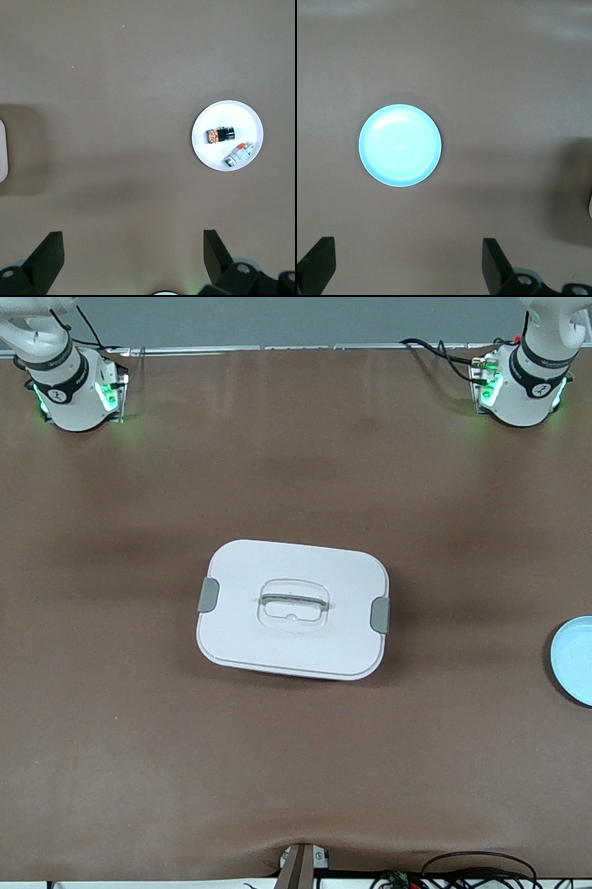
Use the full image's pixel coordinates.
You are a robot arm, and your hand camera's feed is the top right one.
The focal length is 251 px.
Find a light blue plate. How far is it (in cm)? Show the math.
Pixel: (400, 145)
Edge pixels: (358, 145), (441, 145)
Size in the image = 441 - 358 = 83 px
Real size ≈ 18.9 cm
Depth = focal length · real size / size in the image = 251 · 18.9 / 83 = 57.2 cm
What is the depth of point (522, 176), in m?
0.585
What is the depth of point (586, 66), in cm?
55.5
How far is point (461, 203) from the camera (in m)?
0.593
